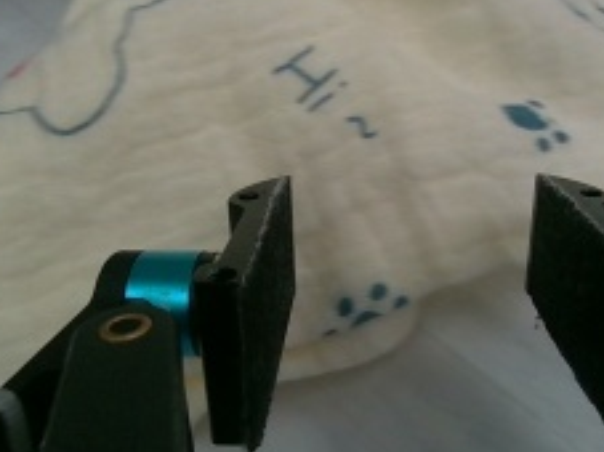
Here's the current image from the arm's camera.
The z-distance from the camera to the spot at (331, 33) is 0.141 m.
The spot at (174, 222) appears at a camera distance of 0.129 m.
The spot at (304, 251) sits 0.113 m from the camera.
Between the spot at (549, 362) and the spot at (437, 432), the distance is 0.026 m.
